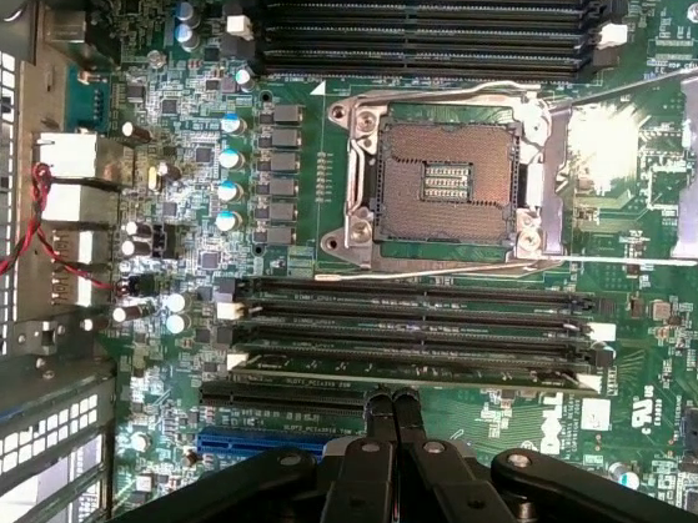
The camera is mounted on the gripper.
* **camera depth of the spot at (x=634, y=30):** 20.0 centimetres
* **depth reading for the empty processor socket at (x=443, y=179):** 20.6 centimetres
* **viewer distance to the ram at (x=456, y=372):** 20.3 centimetres
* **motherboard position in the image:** (x=270, y=149)
